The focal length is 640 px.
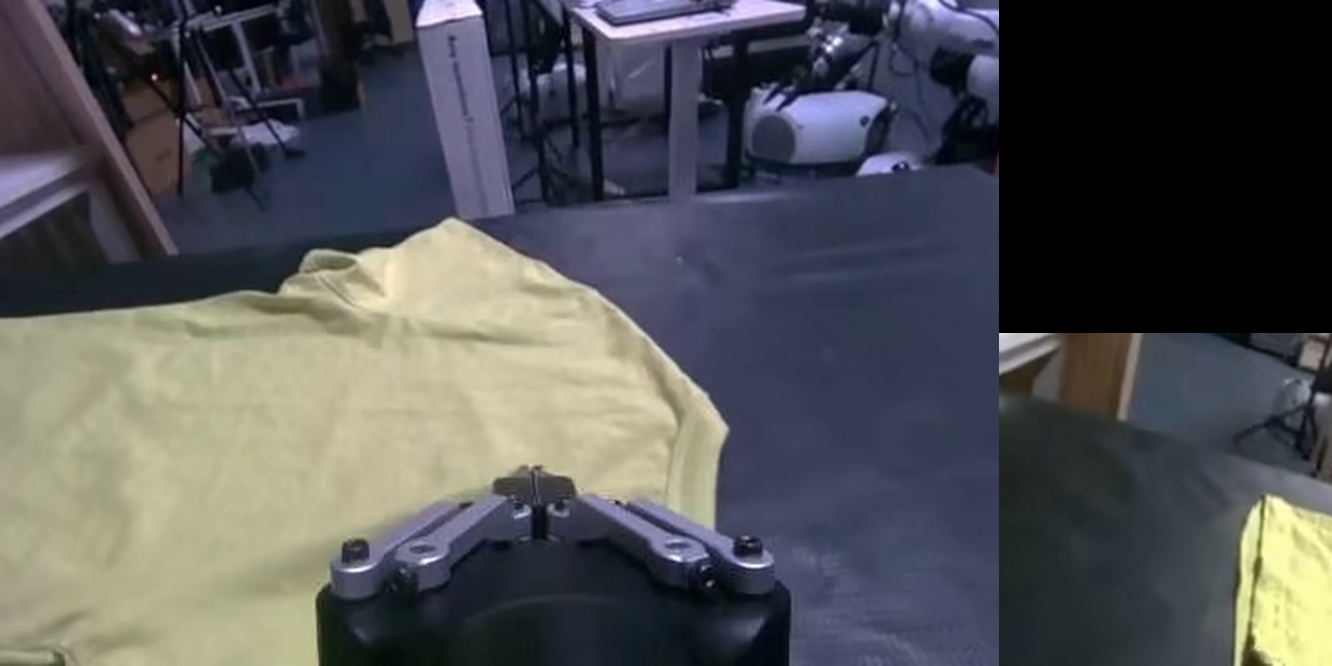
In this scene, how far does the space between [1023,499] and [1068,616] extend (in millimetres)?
121

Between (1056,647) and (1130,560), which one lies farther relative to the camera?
(1130,560)

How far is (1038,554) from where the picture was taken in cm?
34.9

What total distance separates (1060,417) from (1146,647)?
0.988ft

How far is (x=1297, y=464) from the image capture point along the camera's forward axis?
3236 mm

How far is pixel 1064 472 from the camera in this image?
456 millimetres

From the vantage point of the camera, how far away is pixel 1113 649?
0.29 m

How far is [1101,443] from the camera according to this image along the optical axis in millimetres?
525

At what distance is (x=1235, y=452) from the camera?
3200 mm

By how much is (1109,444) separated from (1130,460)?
2.9cm

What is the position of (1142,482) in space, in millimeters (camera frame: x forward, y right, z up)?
(475, -15, 12)

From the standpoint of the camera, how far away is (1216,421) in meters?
3.56

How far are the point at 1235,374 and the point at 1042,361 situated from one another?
12.503ft

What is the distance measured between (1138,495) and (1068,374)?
748 millimetres

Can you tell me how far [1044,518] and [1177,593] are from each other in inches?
3.74

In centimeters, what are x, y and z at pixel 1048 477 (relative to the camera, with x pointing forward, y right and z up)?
(44.0, -7.5, 1.3)

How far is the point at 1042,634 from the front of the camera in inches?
11.32

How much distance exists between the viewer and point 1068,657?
10.86 inches

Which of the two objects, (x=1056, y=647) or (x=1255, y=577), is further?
(x=1255, y=577)

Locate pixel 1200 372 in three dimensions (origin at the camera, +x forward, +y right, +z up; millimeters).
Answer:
(4544, 257, 869)
